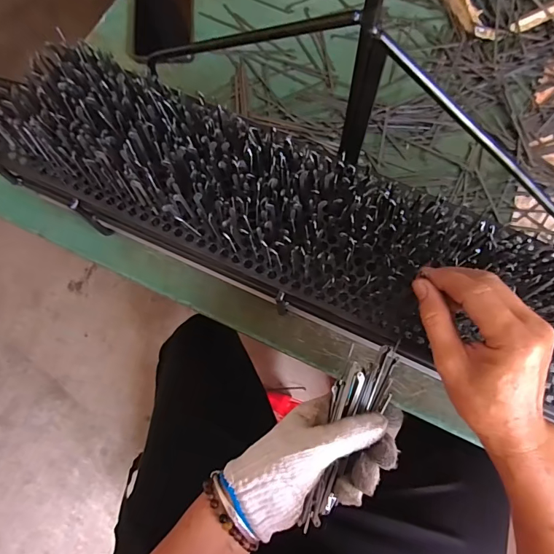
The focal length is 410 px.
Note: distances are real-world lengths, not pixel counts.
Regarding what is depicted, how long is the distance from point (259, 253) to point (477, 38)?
457mm

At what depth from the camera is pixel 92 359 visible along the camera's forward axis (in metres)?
1.03

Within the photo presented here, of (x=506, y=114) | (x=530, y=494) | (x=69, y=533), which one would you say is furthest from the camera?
(x=69, y=533)

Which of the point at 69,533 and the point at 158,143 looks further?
the point at 69,533

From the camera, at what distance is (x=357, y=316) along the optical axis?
0.35m

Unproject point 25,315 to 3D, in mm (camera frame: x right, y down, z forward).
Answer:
(-644, 106, 1078)

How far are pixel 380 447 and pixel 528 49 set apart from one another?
56.4 cm

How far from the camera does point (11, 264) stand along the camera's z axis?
3.770 feet

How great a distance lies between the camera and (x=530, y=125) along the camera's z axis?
20.19 inches

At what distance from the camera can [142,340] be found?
105.6cm

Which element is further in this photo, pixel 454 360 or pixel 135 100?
pixel 135 100

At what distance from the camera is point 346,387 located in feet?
1.04

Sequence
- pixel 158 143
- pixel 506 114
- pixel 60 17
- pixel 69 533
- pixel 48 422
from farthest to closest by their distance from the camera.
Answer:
pixel 60 17 > pixel 48 422 > pixel 69 533 > pixel 506 114 > pixel 158 143

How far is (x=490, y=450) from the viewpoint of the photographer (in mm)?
251

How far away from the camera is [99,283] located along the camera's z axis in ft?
3.62

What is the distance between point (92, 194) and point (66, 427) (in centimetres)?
82.3

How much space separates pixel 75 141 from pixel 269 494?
33.1cm

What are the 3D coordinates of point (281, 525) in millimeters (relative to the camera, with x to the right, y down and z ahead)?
(3, 185, 287)

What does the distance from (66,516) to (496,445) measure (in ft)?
3.35

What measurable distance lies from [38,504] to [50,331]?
41.3 centimetres

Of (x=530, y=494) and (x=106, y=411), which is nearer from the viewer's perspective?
(x=530, y=494)

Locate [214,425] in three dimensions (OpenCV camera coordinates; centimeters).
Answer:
(-8.3, 20.4, 54.3)

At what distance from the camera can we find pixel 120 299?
1.08 m
